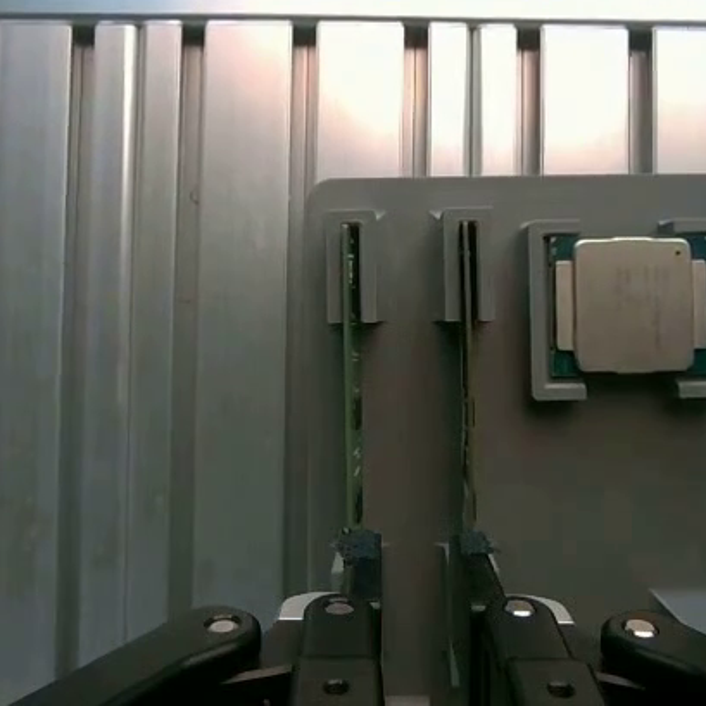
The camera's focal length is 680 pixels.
Question: Panning which way, left or right, would bring the square silver processor at x=634, y=282 through the centre of the view before it exits?
Answer: right

Question: If the image were mistakenly rotated 180 degrees, which side of centre would the square silver processor at x=634, y=282 land on, right or left?
Answer: left

